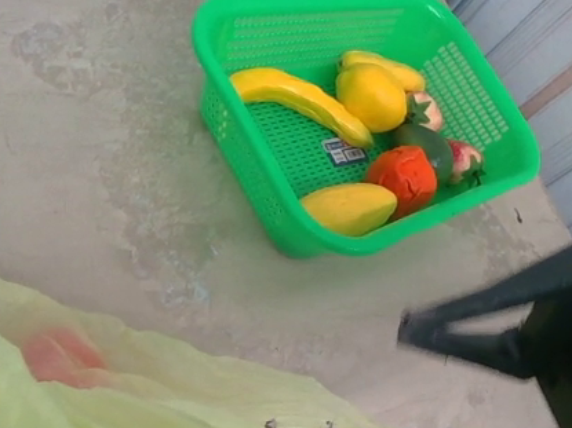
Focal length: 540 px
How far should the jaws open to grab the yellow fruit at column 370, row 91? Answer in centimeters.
Approx. 8.5 centimeters.
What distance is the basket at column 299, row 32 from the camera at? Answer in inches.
Approx. 21.8 inches.
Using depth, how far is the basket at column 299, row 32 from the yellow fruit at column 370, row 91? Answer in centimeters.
Approx. 9.6 centimeters.
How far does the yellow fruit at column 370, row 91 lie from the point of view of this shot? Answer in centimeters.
Approx. 58.3 centimeters.
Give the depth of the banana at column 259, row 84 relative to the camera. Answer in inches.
Approx. 21.2 inches.
